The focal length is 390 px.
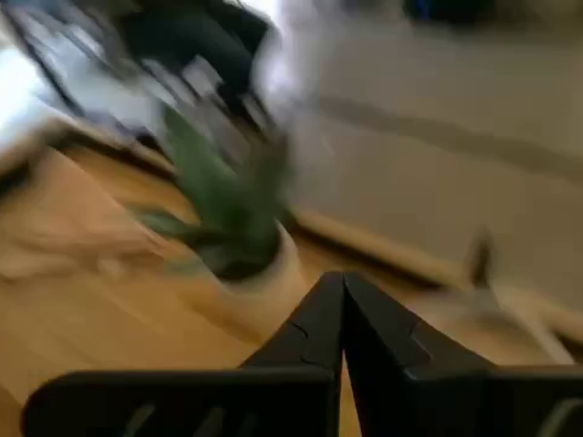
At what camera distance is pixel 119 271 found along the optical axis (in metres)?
0.521

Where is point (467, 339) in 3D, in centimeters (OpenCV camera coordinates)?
(18.0, 12.4, 39.5)

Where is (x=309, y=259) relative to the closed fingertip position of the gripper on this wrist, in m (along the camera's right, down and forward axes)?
(0.007, 0.031, 0.375)

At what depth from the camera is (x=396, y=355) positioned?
2.43 inches

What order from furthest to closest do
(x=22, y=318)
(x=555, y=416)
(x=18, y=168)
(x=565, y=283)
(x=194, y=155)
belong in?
(x=18, y=168)
(x=22, y=318)
(x=565, y=283)
(x=194, y=155)
(x=555, y=416)

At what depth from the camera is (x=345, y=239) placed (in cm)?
49.3

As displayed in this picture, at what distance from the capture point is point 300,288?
0.458m

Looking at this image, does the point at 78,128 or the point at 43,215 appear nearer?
the point at 43,215

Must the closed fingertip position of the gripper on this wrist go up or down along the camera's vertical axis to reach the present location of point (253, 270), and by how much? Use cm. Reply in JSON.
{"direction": "down", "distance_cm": 3.3}

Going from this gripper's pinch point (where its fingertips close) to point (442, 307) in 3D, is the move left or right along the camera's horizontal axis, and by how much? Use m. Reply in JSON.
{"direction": "right", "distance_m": 0.149}

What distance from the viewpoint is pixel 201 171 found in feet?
1.234

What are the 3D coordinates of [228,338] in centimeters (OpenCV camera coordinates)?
(-6.8, 13.0, 43.1)

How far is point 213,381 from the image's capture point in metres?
0.035

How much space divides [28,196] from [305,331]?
71.1 centimetres

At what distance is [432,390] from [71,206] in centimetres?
66.9

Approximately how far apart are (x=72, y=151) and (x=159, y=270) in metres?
0.361

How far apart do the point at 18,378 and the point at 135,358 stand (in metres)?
0.136

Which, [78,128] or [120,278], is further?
[78,128]

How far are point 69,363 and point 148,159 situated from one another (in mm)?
342

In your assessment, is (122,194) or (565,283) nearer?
(565,283)

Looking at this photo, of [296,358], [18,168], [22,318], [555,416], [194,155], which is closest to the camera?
[555,416]

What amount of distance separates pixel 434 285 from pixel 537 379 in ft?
1.418

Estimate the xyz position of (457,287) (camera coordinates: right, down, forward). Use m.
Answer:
(0.186, 0.077, 0.434)

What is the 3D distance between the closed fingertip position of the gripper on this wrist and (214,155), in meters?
0.292

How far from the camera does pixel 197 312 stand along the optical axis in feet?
1.503

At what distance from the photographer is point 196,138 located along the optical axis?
0.378 metres

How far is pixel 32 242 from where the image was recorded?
22.76 inches
